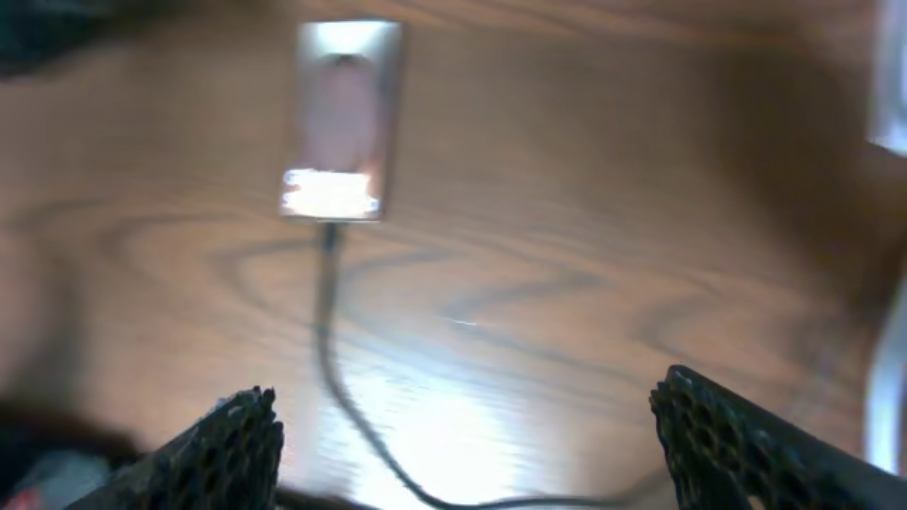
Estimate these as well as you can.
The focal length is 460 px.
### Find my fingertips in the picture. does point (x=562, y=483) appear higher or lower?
lower

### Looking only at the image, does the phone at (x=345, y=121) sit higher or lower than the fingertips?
higher

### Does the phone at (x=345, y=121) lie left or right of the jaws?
left

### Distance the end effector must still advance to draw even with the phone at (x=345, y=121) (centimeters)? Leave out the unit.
30.0

